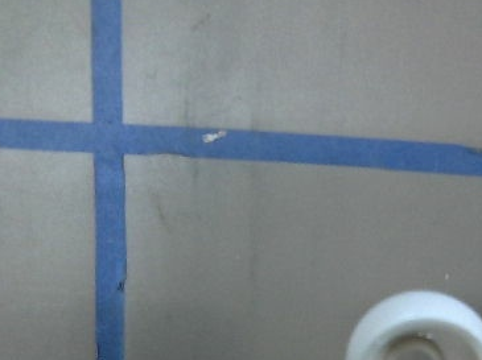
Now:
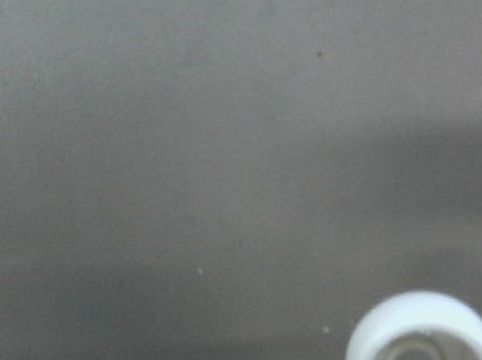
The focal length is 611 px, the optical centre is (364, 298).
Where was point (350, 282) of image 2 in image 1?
out of view
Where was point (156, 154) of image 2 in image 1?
out of view
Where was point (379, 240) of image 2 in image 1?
out of view
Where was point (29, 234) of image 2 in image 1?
out of view
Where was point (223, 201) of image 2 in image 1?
out of view
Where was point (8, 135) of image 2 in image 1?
out of view
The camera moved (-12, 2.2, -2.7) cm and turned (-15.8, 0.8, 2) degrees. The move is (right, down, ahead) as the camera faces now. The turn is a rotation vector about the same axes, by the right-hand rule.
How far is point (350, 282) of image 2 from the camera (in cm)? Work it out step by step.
Match in image 1: out of view, so can't triangulate
Estimated depth ≈ 25.7 cm
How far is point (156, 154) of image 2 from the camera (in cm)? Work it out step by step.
Match in image 1: out of view, so can't triangulate
Estimated depth ≈ 23.5 cm
